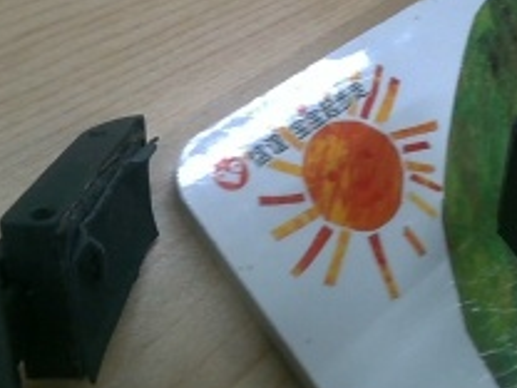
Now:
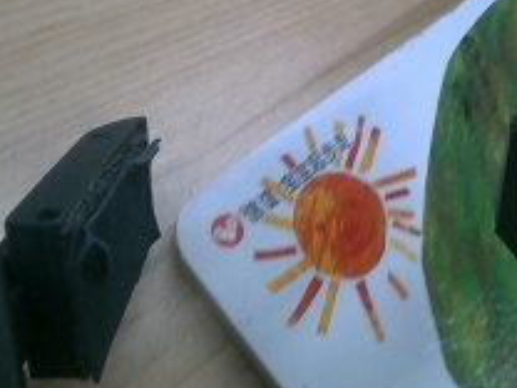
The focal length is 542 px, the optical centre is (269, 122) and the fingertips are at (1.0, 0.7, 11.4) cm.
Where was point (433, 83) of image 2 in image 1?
[459, 36]
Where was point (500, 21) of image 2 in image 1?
out of view
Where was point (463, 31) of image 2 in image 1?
out of view
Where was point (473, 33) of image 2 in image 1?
out of view
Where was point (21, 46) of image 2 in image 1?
[7, 51]
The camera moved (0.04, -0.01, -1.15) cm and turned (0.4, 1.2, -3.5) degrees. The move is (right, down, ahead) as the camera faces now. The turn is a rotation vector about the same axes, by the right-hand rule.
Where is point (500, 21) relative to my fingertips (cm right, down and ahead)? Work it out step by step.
Same point in image 1: out of view, so can't triangulate
Estimated depth ~ 15.7 cm
Right of the camera = (x - centre x) * depth / focal length = (500 - 269) * 15.7 / 542 = 6.7 cm
Down from the camera = (y - centre y) * depth / focal length = (21 - 122) * 15.7 / 542 = -2.9 cm
From the fingertips = (right, down, depth) - fingertips = (6.7, -2.9, 15.7) - (1.0, 0.7, 11.4) = (5.7, -3.6, 4.3) cm
Between the fingers? no
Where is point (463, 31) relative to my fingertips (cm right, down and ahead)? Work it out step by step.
Same point in image 1: out of view, so can't triangulate
Estimated depth ~ 15.2 cm
Right of the camera = (x - centre x) * depth / focal length = (463 - 269) * 15.2 / 542 = 5.4 cm
Down from the camera = (y - centre y) * depth / focal length = (31 - 122) * 15.2 / 542 = -2.6 cm
From the fingertips = (right, down, depth) - fingertips = (5.4, -2.6, 15.2) - (1.0, 0.7, 11.4) = (4.4, -3.3, 3.8) cm
Between the fingers? no
